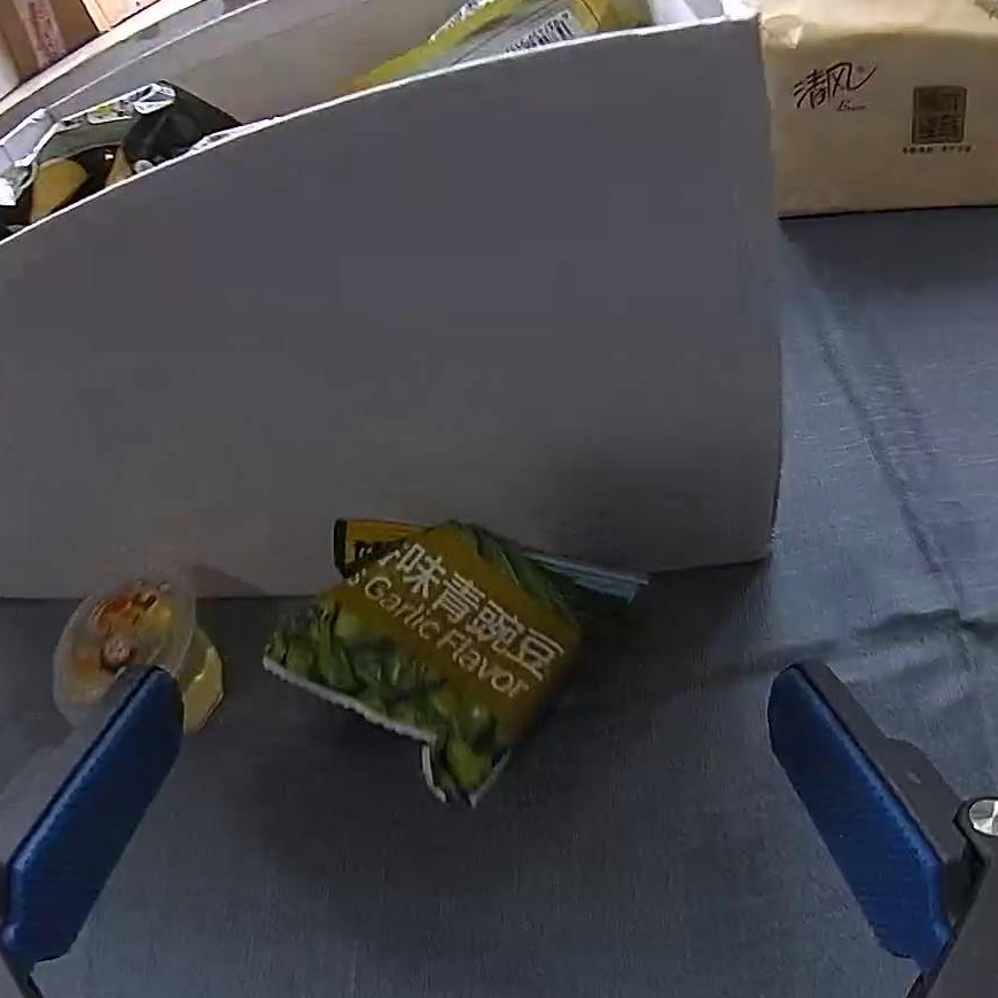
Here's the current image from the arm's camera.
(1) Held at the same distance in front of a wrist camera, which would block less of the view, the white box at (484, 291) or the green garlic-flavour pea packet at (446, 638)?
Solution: the green garlic-flavour pea packet
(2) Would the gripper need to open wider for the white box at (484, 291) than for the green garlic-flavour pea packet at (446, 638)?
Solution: yes
